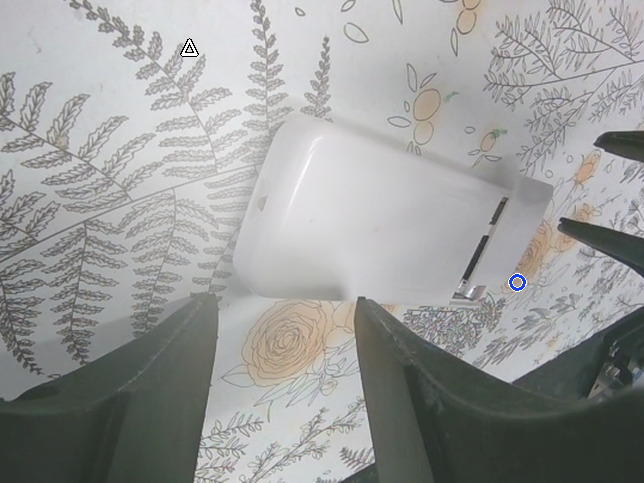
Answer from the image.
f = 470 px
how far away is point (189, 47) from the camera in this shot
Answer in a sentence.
Seen from the camera, point (189, 47) lies at a depth of 0.112 m.

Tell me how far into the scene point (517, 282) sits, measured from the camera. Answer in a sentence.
The z-distance from the camera to point (517, 282) is 0.264 m.

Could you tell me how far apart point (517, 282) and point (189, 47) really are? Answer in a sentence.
Point (517, 282) and point (189, 47) are 0.218 m apart.

